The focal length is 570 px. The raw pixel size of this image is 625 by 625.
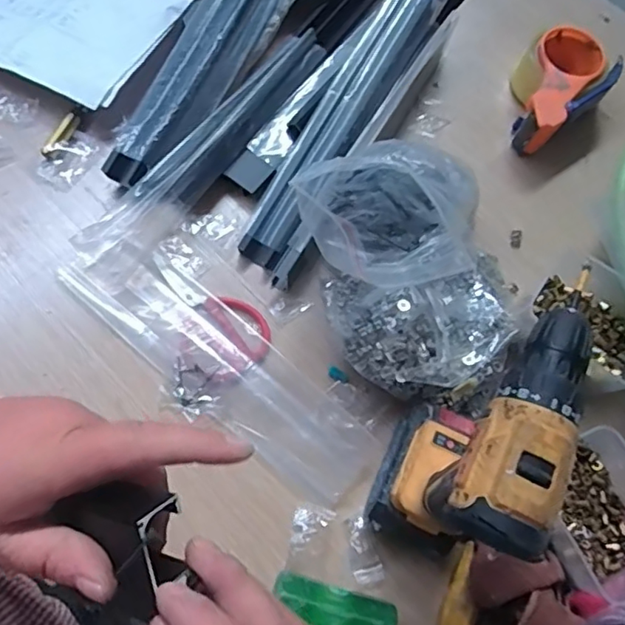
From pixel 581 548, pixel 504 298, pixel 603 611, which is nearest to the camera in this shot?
pixel 603 611

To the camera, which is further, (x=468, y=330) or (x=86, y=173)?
(x=86, y=173)

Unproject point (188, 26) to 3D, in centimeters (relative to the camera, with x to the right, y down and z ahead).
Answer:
(-14.8, -33.8, 66.7)

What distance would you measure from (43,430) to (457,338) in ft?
1.334

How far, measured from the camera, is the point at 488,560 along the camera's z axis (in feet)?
1.598

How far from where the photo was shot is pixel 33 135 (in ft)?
2.192

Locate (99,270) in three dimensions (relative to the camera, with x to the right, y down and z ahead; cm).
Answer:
(-23.2, -4.5, 61.1)

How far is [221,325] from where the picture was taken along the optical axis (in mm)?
596

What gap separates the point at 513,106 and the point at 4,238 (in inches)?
25.04

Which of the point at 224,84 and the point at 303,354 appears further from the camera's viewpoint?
the point at 224,84

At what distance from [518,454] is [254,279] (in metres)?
0.382

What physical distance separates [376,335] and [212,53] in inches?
14.96

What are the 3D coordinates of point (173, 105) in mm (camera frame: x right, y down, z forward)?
(-155, -232, 629)

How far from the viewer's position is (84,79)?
0.651 meters

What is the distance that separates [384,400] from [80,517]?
383 mm

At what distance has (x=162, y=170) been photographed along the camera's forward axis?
0.618 m

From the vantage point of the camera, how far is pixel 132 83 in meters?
0.653

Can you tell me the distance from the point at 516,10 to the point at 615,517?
25.86 inches

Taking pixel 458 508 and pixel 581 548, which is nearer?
pixel 458 508

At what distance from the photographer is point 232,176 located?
64.3 cm

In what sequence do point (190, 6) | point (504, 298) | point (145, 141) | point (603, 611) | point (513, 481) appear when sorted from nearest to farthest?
point (513, 481), point (603, 611), point (504, 298), point (145, 141), point (190, 6)

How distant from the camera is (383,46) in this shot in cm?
65.7

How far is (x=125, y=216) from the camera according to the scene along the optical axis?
60.1cm
